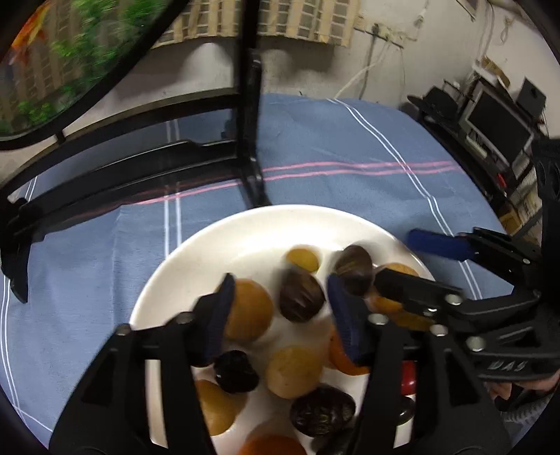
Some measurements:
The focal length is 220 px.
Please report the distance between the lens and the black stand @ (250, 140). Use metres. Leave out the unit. 0.176
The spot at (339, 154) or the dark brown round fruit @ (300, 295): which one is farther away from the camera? spot at (339, 154)
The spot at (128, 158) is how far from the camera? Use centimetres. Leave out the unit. 15.5
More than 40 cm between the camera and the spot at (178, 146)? no
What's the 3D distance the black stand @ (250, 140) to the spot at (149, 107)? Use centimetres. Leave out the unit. 9.2
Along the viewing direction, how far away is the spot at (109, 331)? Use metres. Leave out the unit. 0.118
